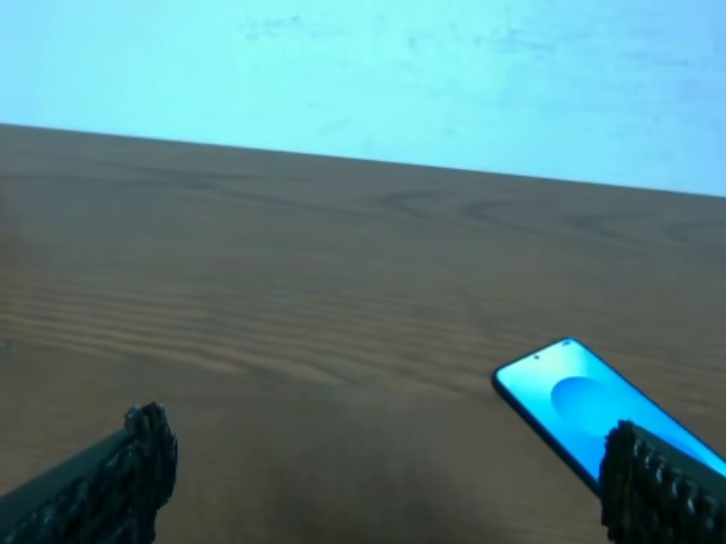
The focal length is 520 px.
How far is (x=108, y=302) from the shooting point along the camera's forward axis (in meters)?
0.370

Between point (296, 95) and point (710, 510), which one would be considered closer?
point (710, 510)

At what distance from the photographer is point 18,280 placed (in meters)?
0.386

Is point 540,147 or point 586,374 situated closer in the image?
point 586,374

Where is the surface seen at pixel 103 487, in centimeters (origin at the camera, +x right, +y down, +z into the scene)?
(-3.9, 3.3, 8.0)

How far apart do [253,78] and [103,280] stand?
29.1cm

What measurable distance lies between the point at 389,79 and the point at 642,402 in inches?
15.93

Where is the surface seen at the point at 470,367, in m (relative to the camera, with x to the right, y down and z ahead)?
(0.070, 0.062, 0.332)

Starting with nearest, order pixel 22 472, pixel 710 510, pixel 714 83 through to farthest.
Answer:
pixel 710 510
pixel 22 472
pixel 714 83

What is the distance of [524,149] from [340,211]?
233 millimetres

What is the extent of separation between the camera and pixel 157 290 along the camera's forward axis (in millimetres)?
384

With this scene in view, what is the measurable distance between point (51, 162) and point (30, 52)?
0.445ft

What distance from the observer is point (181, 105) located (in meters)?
0.596

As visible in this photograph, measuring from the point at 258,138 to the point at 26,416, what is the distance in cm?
40.1

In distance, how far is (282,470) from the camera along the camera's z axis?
0.870 feet

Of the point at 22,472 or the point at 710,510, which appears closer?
the point at 710,510

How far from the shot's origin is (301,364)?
1.075ft

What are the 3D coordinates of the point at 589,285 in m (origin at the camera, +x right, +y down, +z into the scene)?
(0.186, 0.011, 0.414)

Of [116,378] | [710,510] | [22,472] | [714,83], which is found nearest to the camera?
[710,510]

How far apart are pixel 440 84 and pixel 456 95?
2.1 centimetres

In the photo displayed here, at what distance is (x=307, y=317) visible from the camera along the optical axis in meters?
0.366

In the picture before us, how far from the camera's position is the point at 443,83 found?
545 mm

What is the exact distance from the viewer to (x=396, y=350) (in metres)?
0.342
